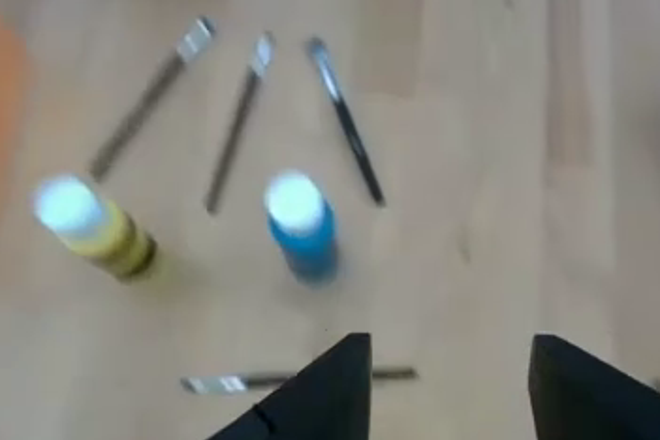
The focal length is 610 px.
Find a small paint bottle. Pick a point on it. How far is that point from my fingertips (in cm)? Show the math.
Where the fingertips would meet: at (449, 360), depth ≈ 11.0 cm
Small paint bottle: at (96, 230), depth ≈ 30.5 cm
Ahead = object depth - fingertip depth = 30.5 - 11.0 = 19.5 cm
Right of the fingertips ≈ -15.9 cm
Down from the fingertips ≈ -3.1 cm
Straight-line distance = √(ahead² + right² + down²) = √(19.5² + (-15.9)² + (-3.1)²) = 25.4 cm
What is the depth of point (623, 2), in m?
0.457
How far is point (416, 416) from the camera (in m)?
0.366
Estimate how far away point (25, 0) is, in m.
0.443
